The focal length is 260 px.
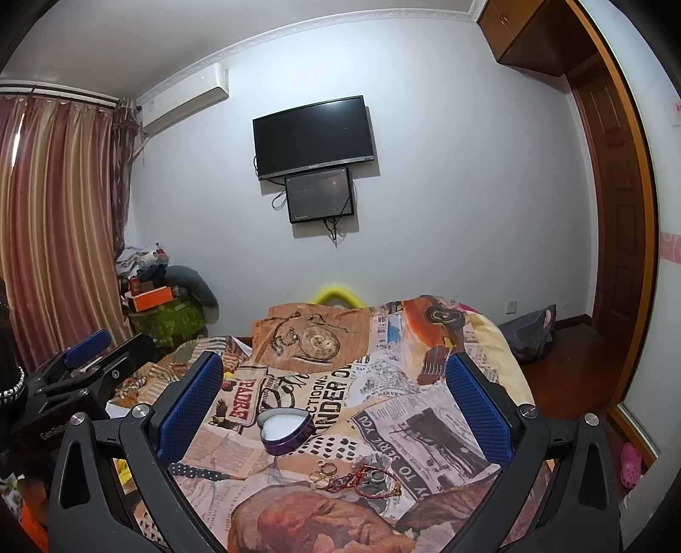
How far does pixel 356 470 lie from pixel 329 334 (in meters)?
0.591

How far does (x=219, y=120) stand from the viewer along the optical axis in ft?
5.116

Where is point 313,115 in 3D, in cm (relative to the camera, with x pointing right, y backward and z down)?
(-11.1, -139.8, -102.9)

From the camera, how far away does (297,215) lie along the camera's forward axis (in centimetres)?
155.6

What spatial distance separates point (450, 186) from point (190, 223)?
6.048 ft

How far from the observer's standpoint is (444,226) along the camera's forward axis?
58.82 inches

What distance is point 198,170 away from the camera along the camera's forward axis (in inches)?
65.92

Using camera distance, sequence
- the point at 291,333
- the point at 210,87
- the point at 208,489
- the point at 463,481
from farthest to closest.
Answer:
the point at 210,87
the point at 291,333
the point at 208,489
the point at 463,481

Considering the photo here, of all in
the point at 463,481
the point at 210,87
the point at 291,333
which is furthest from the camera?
the point at 210,87

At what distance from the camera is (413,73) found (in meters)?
1.279

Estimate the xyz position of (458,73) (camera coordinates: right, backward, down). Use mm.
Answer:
(863, -1214, -1420)

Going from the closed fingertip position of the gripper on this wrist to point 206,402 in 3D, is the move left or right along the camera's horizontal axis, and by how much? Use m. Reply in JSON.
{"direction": "left", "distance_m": 0.052}

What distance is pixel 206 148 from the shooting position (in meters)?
1.625

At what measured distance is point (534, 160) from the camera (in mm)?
1257

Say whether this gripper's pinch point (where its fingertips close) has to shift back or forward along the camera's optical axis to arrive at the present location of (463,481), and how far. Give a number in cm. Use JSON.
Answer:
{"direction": "forward", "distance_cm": 10.4}

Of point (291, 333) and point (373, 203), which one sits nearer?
point (291, 333)

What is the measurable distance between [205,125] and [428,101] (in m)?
1.612

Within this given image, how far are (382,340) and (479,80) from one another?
1831 mm

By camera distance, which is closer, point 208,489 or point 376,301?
point 208,489

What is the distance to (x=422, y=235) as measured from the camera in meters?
1.531

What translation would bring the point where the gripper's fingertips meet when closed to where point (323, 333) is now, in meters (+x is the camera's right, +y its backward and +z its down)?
(-0.029, -0.733, 0.137)

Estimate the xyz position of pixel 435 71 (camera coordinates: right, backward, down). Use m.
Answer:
(0.695, -1.244, -1.410)

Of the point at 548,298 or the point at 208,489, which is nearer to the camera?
the point at 208,489

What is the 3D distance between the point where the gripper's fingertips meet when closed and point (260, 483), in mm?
279

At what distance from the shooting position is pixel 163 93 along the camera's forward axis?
1.427 m

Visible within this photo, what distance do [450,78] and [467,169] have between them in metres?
0.677

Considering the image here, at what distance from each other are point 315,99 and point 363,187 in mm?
704
